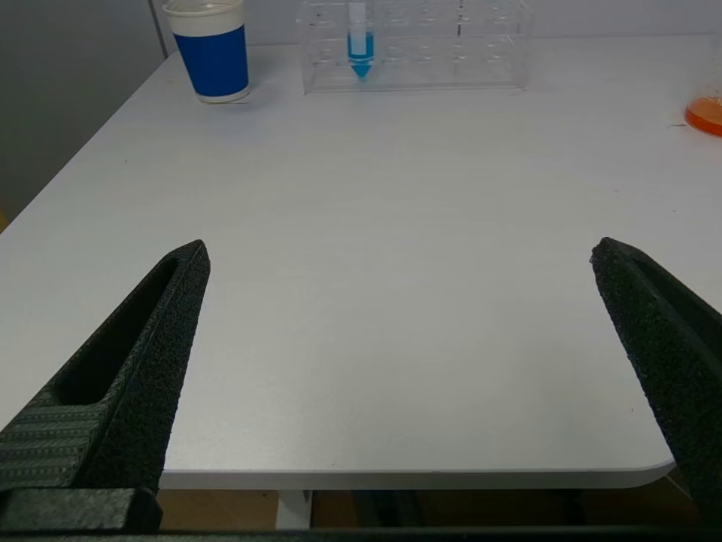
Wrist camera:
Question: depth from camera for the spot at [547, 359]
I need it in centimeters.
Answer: about 26.0 centimeters

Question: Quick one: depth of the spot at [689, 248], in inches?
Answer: about 12.6 inches

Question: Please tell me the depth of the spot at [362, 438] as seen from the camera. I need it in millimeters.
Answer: about 232 millimeters

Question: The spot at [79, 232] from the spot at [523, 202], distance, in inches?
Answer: about 13.3 inches

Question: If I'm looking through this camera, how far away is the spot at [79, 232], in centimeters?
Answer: about 36.8 centimeters

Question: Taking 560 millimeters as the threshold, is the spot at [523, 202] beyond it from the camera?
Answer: no

